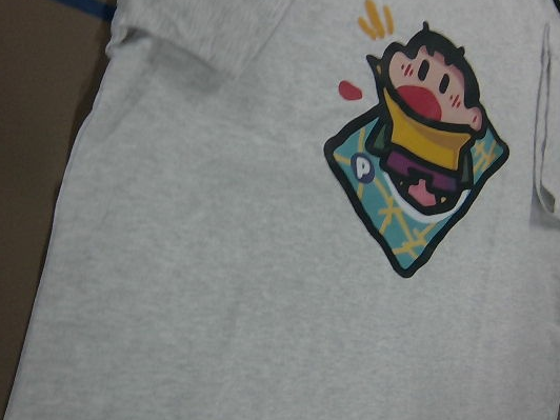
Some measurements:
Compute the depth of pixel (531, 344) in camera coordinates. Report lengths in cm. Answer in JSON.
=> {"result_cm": 50.2}
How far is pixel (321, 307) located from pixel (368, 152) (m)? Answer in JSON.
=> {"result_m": 0.123}
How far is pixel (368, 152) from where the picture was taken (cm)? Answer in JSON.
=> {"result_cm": 37.9}
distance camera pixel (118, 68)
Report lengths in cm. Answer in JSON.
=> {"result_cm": 27.1}
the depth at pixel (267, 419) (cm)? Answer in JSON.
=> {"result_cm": 33.0}
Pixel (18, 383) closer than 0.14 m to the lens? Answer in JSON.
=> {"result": false}
